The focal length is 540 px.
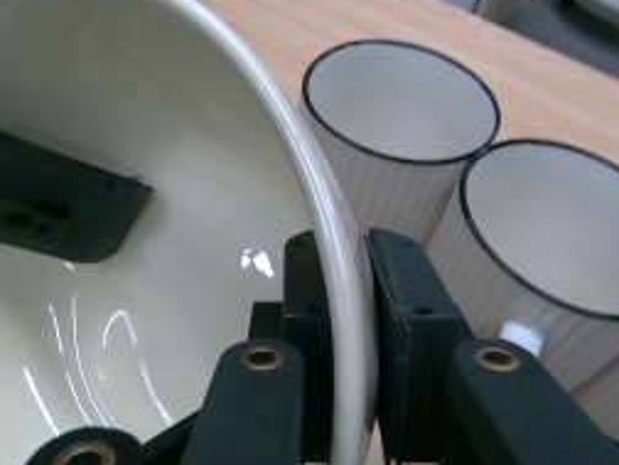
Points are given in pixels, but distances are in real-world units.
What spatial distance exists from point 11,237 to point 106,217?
0.021m

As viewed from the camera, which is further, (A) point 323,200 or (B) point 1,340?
(B) point 1,340

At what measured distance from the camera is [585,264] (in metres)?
0.230

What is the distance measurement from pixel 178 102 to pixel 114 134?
0.019 metres

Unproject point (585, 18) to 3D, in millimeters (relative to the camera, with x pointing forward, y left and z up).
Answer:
(1835, -945, 732)

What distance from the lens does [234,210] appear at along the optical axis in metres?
0.125

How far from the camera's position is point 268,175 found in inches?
4.55

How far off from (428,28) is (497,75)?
78mm

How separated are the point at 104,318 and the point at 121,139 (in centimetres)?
5.0

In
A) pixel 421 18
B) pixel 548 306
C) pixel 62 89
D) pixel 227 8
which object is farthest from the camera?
pixel 421 18

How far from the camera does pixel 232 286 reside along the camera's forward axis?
0.426ft

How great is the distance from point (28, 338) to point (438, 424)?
0.111 metres

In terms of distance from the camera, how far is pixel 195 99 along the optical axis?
108mm

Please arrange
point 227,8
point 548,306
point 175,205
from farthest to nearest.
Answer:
point 227,8
point 548,306
point 175,205

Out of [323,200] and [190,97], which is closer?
[323,200]

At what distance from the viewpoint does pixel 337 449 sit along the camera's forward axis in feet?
0.220

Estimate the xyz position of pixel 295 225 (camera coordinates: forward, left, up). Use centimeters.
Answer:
(11.7, 0.3, 0.2)

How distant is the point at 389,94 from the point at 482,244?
0.118 meters

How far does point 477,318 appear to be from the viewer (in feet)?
0.639

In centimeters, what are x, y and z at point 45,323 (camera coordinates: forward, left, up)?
(13.9, 7.0, -2.4)

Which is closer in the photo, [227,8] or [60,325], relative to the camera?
[60,325]

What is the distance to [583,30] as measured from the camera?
1777mm

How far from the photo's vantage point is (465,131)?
0.252m
